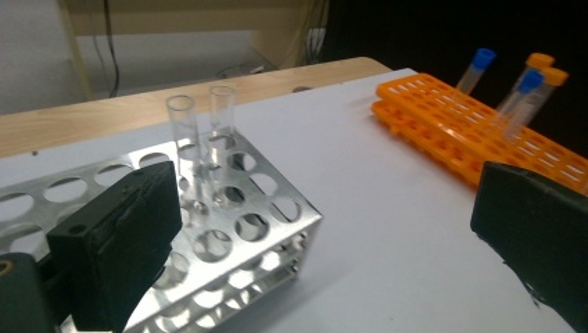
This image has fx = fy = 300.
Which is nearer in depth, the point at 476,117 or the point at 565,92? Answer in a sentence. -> From the camera's viewpoint, the closer of the point at 476,117 and the point at 565,92 is the point at 476,117.
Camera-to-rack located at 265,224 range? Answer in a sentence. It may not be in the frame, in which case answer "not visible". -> The z-distance from the camera to the rack located at 265,224 is 167 mm.
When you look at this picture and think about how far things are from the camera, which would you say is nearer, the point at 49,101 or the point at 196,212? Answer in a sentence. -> Of the point at 49,101 and the point at 196,212, the camera is closer to the point at 196,212.
